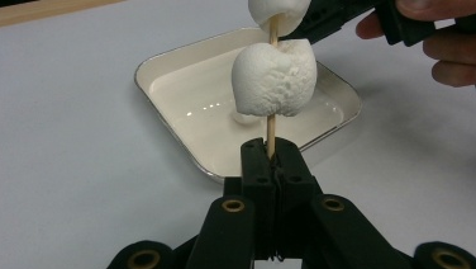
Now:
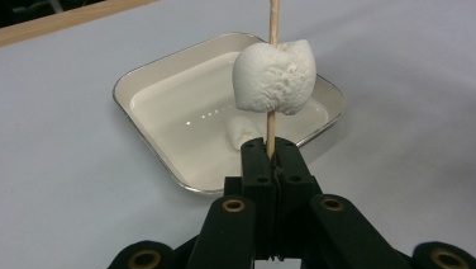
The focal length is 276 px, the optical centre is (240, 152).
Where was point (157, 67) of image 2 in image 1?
[179, 55]
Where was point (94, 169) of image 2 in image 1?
[114, 149]
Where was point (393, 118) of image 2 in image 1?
[405, 122]
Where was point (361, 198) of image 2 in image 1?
[372, 195]
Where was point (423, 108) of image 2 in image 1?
[434, 114]
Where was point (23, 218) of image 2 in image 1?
[44, 191]
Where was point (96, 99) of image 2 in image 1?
[117, 81]
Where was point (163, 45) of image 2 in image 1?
[183, 33]
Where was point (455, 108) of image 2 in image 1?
[464, 117]
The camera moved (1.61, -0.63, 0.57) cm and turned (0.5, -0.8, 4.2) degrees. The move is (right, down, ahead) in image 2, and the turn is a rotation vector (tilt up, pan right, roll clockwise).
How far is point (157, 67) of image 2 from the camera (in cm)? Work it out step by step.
Same point in image 1: (179, 55)
Lens distortion: small
Corrected for the turn = (179, 55) rotated by (-0.5, 0.8, -4.2) degrees = (176, 63)
Disparity in x = 176 − 157 = 19 px
Pixels from centre = 176 − 240 = -64 px
Depth = (focal length × move right − pixels from centre × move ahead) ÷ disparity = (276 × 1.61 − (-64) × 0.57) ÷ 19 = (444.36 − (-36.48)) ÷ 19 = 480.84 ÷ 19 = 25.3 cm
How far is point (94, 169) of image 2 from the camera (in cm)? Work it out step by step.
Same point in image 1: (114, 149)
Lens distortion: small
Corrected for the turn = (114, 149) rotated by (-0.5, 0.8, -4.2) degrees = (119, 160)
Disparity in x = 119 − 94 = 25 px
Pixels from centre = 119 − 240 = -121 px
Depth = (focal length × move right − pixels from centre × move ahead) ÷ disparity = (276 × 1.61 − (-121) × 0.57) ÷ 25 = (444.36 − (-68.97)) ÷ 25 = 513.33 ÷ 25 = 20.5 cm
